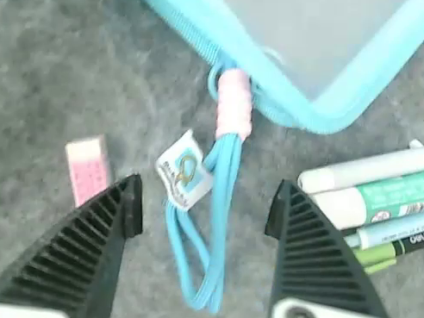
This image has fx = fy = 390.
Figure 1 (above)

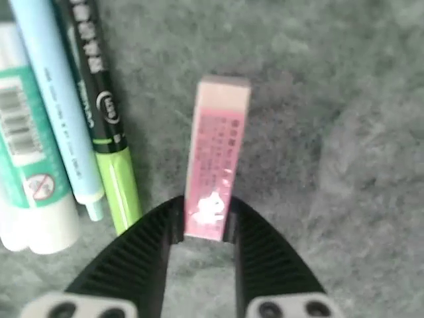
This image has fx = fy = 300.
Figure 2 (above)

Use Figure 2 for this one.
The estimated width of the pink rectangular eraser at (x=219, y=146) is 1.8 cm.
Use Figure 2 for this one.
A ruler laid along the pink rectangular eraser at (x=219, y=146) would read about 6.4 cm.
